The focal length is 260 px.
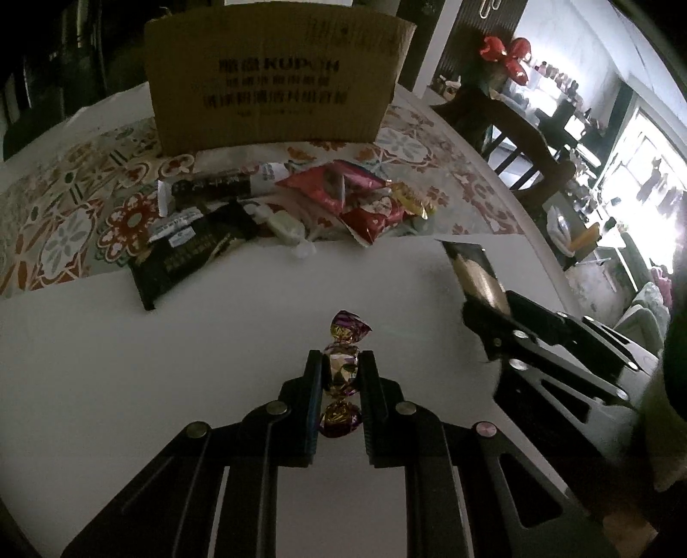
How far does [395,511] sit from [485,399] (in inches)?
3.53

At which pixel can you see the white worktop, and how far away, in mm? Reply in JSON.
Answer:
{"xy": [172, 343], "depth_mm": 125}

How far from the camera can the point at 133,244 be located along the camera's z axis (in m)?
0.15

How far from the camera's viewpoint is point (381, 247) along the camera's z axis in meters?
0.18

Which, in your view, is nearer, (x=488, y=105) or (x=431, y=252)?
(x=431, y=252)

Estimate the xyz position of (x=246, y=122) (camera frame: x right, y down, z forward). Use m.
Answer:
(-0.088, -0.159, 0.199)

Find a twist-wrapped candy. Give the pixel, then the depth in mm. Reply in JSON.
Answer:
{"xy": [342, 369], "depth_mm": 107}

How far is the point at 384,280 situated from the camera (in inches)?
6.76

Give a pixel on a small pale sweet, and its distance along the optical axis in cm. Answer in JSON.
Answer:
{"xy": [283, 227], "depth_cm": 16.5}

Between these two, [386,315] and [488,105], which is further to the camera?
[488,105]

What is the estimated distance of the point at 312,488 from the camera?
104 millimetres

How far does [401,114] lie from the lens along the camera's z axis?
0.33 meters

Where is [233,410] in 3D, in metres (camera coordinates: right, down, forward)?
(-0.054, 0.060, 0.116)

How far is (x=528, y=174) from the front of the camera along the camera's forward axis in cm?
38.0

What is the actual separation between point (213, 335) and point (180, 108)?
202 millimetres

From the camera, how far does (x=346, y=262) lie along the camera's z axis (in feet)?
0.57

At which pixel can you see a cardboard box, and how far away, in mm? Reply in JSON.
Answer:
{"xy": [275, 81], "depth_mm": 168}

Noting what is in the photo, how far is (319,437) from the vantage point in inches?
4.63

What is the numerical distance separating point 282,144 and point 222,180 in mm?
93

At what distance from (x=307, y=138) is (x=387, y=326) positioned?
0.674 ft
